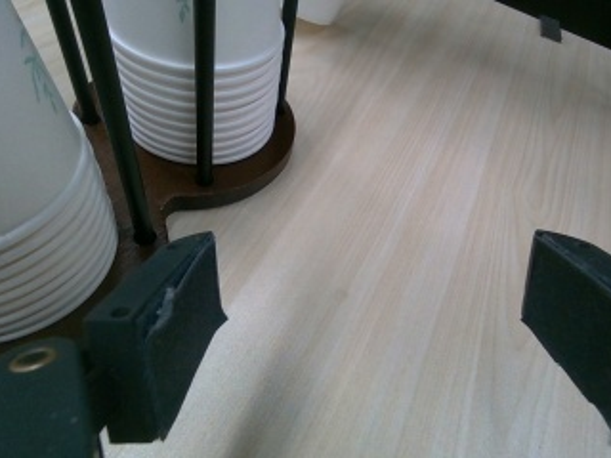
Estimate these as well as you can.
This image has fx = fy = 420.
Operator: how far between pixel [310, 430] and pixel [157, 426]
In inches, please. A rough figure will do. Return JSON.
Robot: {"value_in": 4}
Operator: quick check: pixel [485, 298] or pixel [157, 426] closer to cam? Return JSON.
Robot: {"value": "pixel [157, 426]"}
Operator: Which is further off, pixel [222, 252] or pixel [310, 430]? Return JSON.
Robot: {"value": "pixel [222, 252]"}
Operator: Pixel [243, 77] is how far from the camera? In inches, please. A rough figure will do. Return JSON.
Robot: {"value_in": 7}
